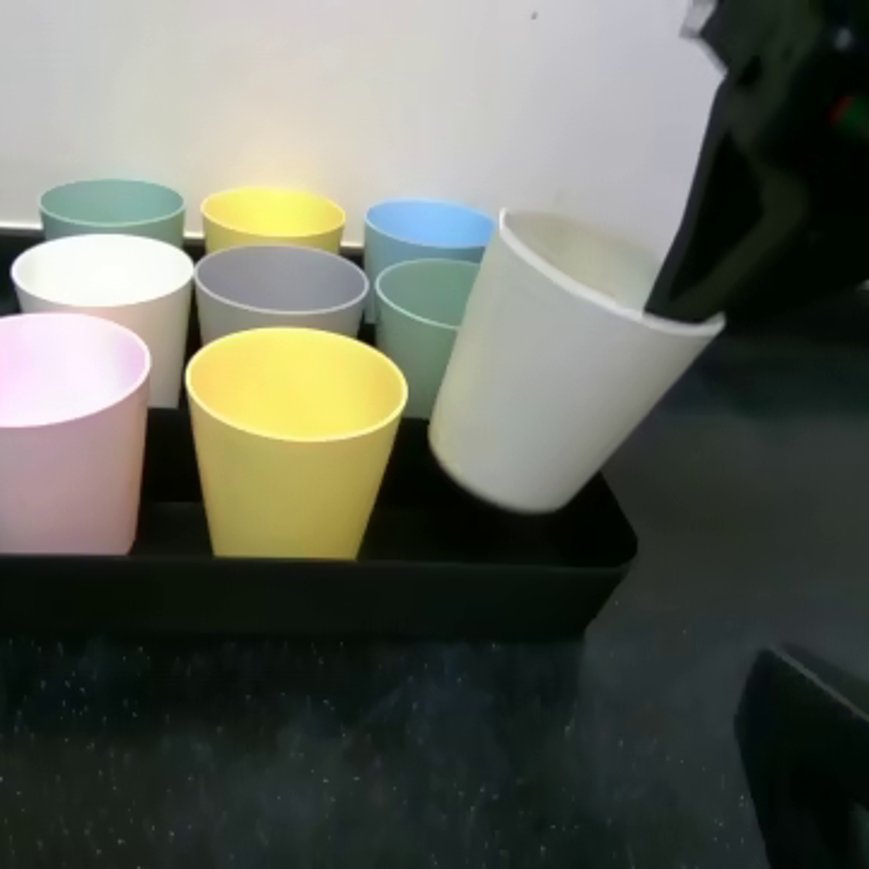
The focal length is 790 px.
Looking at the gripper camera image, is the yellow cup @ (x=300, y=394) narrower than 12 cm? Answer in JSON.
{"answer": true}

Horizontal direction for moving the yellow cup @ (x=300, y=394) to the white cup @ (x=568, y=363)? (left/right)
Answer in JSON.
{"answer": "right"}

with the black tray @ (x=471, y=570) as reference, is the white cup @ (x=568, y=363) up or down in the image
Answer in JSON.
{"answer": "up"}

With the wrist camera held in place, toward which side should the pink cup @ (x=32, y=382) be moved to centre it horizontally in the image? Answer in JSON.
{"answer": "right"}

